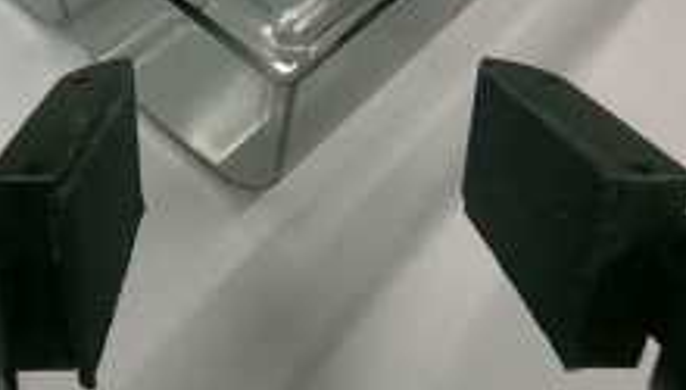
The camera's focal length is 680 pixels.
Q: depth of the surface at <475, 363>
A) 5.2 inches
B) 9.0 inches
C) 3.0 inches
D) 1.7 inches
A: A) 5.2 inches
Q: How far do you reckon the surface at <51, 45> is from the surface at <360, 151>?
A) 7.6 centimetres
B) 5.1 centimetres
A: A) 7.6 centimetres
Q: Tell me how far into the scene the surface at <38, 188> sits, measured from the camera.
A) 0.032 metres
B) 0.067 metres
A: B) 0.067 metres
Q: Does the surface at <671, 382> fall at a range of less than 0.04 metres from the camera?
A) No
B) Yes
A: A) No
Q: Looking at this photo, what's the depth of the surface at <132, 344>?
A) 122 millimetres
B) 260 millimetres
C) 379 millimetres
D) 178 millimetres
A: A) 122 millimetres
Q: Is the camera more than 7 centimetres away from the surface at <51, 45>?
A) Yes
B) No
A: A) Yes
